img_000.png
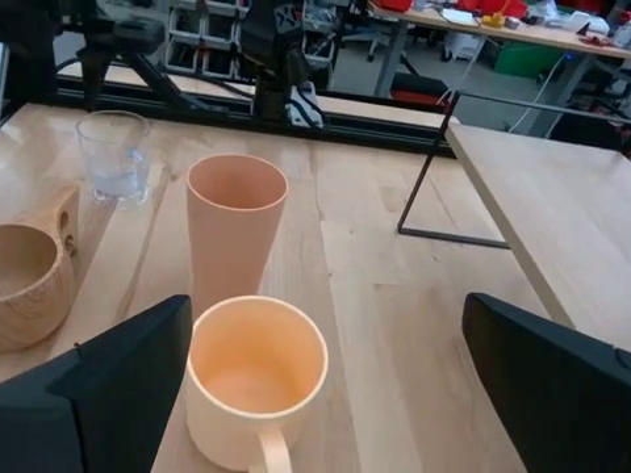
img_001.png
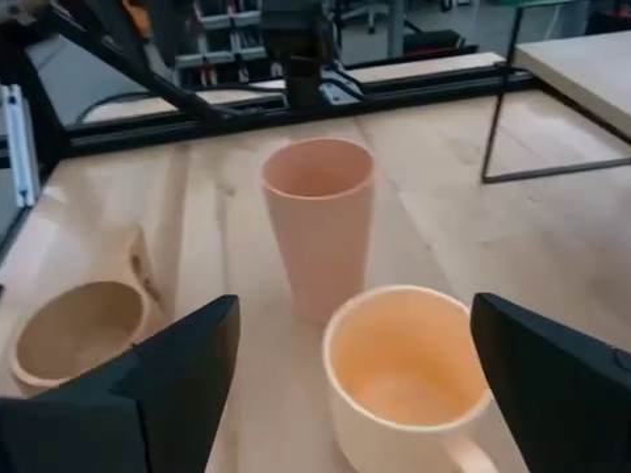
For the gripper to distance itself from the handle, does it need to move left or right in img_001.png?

left

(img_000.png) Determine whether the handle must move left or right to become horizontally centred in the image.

right

